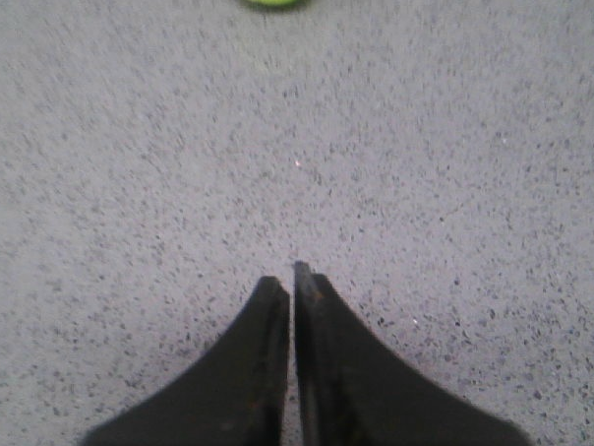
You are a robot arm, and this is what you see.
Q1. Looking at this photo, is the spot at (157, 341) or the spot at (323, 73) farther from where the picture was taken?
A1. The spot at (323, 73) is more distant.

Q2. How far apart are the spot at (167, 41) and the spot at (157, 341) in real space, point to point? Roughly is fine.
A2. Somewhere around 19 centimetres.

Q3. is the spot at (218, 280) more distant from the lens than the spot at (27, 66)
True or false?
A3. False

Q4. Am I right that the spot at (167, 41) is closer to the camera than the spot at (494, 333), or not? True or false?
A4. False

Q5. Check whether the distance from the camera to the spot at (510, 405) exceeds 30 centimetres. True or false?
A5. False

